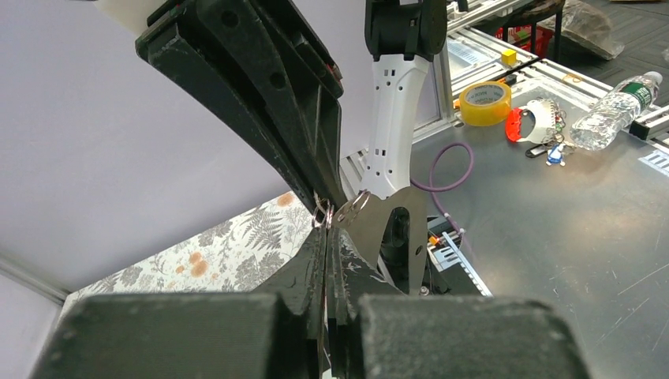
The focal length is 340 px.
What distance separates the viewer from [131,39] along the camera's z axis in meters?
0.559

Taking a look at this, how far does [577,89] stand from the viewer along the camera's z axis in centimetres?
72.0

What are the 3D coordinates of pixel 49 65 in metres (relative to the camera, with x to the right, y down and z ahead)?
(-0.467, -0.209, 0.547)

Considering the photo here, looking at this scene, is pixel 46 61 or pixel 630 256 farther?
pixel 46 61

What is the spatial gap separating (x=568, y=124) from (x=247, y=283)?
0.699m

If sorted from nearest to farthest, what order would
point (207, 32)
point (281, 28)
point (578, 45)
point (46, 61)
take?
point (207, 32) → point (281, 28) → point (46, 61) → point (578, 45)

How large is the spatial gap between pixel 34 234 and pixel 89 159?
229 mm

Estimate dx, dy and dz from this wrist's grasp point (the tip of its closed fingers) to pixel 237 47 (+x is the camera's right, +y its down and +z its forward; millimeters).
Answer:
(-42, -84, 2)

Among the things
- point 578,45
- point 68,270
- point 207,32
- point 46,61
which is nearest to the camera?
point 207,32

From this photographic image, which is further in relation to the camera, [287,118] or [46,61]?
[46,61]

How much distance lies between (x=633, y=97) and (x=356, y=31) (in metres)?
0.504

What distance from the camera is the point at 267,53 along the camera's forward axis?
0.508 feet

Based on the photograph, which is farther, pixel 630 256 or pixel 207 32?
pixel 630 256

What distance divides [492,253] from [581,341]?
0.517 ft

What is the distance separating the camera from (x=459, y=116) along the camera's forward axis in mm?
786

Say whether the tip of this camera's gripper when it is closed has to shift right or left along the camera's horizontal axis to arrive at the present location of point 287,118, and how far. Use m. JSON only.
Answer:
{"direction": "left", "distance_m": 0.022}

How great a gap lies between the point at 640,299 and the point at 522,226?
6.62 inches

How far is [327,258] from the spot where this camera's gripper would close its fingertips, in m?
0.044

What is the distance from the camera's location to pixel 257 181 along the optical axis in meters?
0.793

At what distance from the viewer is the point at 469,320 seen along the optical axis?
3.2 cm

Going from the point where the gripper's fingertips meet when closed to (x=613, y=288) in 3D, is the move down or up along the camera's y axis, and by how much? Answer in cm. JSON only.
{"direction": "down", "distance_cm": 10.6}

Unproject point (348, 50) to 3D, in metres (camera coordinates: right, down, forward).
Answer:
(0.024, -0.284, 0.671)

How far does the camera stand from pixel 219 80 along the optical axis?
0.524 ft

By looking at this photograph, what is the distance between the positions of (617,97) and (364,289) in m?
0.736

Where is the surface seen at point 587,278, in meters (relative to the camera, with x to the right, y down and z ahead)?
(0.344, 0.117, 0.460)

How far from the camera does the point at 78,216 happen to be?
71.5 cm

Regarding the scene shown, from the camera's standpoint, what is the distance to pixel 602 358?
0.393 metres
